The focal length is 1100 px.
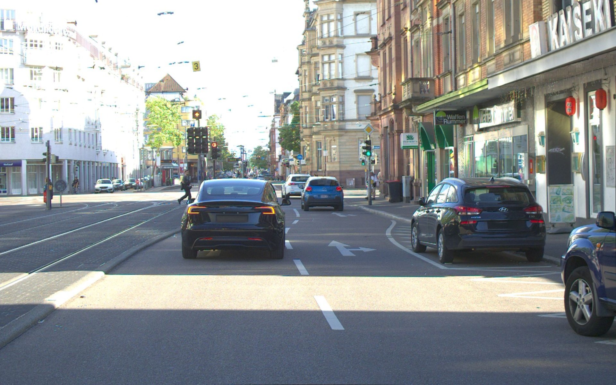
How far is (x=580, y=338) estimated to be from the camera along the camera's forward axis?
10.6m

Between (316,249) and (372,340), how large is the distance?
12394 millimetres

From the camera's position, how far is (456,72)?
42291 mm

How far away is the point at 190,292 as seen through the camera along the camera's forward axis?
1450 cm

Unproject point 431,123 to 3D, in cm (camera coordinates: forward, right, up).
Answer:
(4608, 528, 270)

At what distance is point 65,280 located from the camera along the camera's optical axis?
1533 centimetres

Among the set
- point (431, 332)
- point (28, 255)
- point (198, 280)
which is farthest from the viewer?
point (28, 255)

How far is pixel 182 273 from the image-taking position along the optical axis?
17.1 m

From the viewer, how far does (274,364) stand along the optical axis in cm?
897

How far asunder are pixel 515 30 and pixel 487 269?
51.3 ft

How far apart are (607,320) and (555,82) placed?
57.4 ft

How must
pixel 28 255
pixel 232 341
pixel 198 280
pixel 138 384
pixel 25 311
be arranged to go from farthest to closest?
pixel 28 255, pixel 198 280, pixel 25 311, pixel 232 341, pixel 138 384

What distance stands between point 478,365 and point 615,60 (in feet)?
44.0

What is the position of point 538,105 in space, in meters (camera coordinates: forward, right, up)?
(29.57, 6.26, 2.23)

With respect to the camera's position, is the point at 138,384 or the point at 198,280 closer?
the point at 138,384

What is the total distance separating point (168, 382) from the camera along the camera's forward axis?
27.0ft

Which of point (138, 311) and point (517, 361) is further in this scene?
point (138, 311)

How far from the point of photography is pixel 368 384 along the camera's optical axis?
27.2ft

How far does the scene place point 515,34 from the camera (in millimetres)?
32176

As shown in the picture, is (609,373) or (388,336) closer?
(609,373)

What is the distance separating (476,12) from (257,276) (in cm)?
2437

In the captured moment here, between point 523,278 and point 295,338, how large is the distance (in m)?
7.07

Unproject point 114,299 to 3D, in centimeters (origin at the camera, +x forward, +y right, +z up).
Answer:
(1338, -233, -135)
